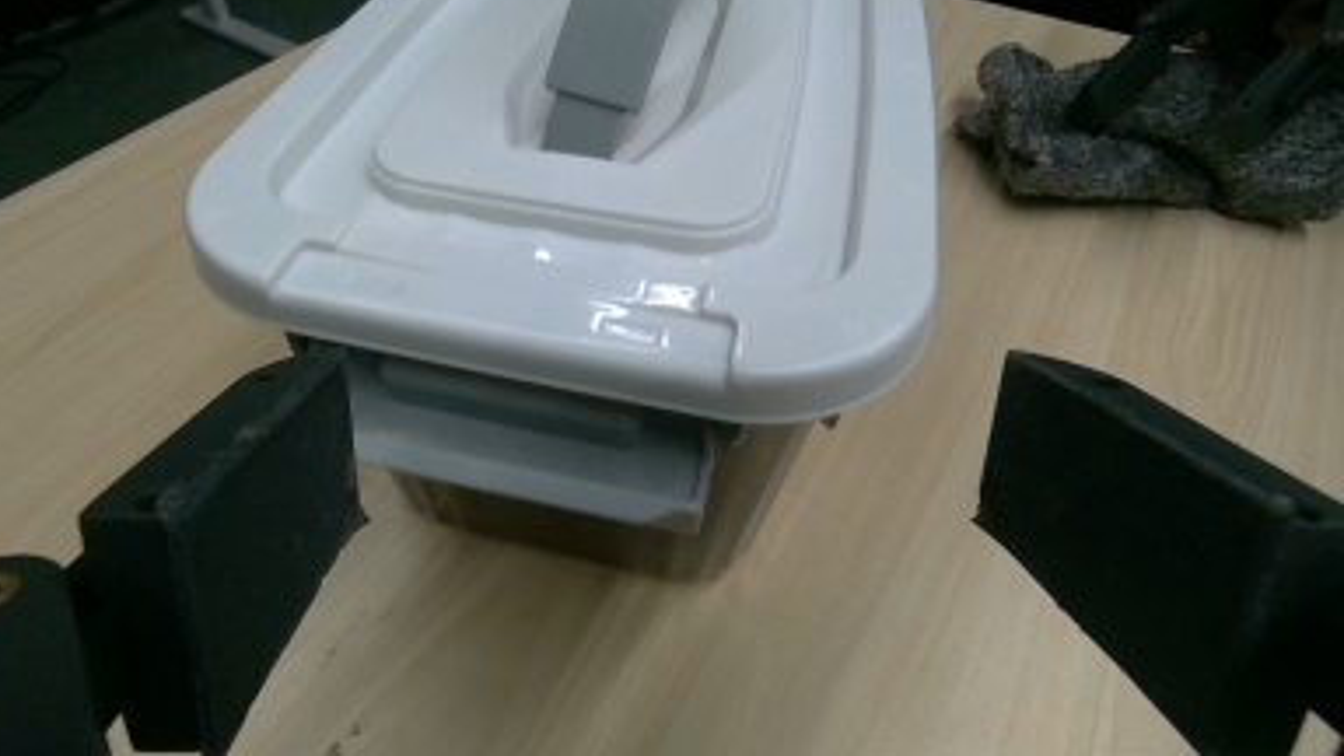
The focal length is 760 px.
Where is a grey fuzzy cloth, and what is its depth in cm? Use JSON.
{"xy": [1149, 162], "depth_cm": 36.3}
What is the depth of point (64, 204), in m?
0.388
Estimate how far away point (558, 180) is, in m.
0.175
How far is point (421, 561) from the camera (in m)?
0.254
